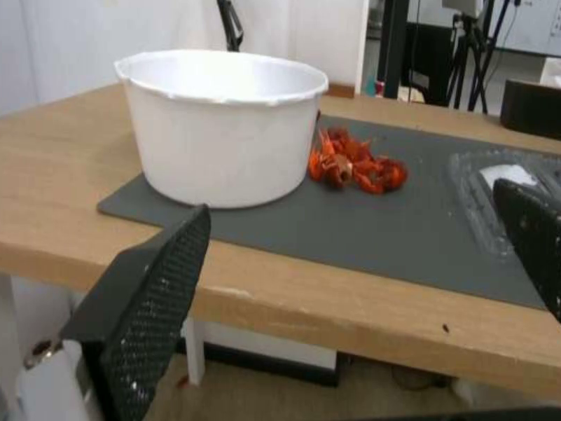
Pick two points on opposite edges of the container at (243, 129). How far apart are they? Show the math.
Actual size ≈ 17.6 cm
Endpoints: (134, 129), (314, 129)
Size in the image = 314 − 134 = 180 px
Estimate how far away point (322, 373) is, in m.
1.117
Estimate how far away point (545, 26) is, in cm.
212.9
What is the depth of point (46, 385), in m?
0.057
